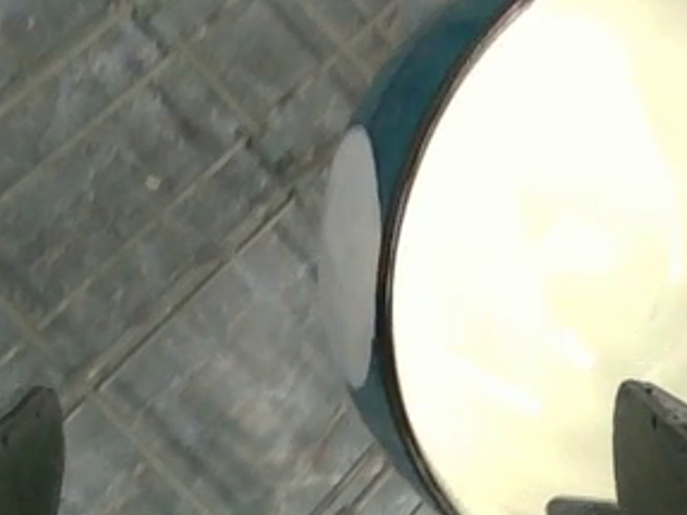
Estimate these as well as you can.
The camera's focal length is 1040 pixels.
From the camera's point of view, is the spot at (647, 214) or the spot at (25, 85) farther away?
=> spot at (25, 85)
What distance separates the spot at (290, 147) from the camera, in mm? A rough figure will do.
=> 424
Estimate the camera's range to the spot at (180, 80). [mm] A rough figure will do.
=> 409
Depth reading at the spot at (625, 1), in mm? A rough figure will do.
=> 169
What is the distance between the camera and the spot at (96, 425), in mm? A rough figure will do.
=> 384
